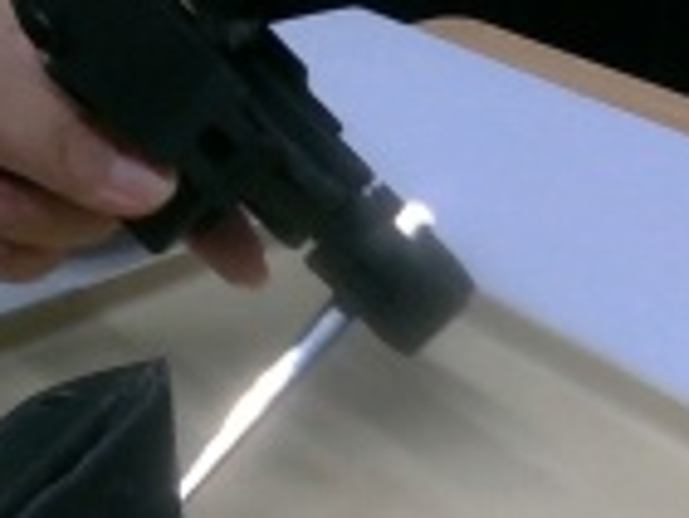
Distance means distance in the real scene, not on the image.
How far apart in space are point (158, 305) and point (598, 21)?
4.275ft

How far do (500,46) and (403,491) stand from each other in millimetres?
472

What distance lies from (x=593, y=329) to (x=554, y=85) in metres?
0.261

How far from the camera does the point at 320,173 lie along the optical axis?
0.917ft

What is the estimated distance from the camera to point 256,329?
1.267 ft

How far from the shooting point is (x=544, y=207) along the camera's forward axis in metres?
0.475

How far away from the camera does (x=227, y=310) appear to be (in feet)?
1.310

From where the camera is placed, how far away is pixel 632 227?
1.510ft

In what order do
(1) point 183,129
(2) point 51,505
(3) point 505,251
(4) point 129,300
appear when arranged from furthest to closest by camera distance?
(3) point 505,251
(4) point 129,300
(1) point 183,129
(2) point 51,505

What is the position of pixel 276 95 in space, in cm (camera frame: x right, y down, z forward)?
(-1.7, -4.3, 29.8)

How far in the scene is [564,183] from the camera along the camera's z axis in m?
0.499

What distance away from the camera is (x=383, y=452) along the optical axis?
12.85 inches

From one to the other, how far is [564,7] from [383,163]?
42.67 inches

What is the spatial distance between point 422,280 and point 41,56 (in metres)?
0.109

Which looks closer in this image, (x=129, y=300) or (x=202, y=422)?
(x=202, y=422)

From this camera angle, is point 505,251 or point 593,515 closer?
point 593,515

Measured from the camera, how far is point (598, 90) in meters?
0.646

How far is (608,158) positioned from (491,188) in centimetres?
7.2

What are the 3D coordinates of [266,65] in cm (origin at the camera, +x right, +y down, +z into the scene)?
(-2.0, -5.2, 30.5)

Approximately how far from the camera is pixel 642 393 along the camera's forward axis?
33.7cm

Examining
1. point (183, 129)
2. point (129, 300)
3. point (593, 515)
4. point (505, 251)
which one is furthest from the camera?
point (505, 251)

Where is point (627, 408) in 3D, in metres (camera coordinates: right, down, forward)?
(0.094, 0.049, 0.339)

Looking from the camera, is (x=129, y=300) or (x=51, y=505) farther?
(x=129, y=300)
